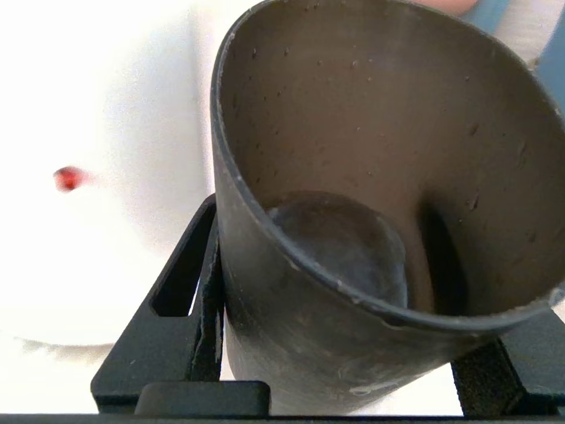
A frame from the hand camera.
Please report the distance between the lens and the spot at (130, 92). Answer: Approximately 108 mm.
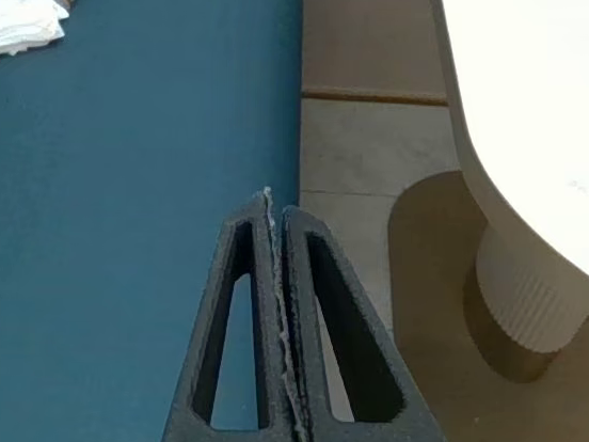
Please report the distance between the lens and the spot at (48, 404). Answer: Approximately 542 mm.
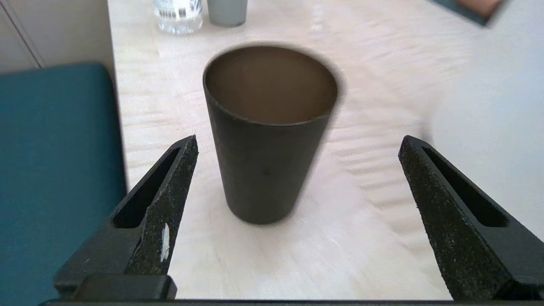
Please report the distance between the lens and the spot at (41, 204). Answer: Approximately 518 mm.
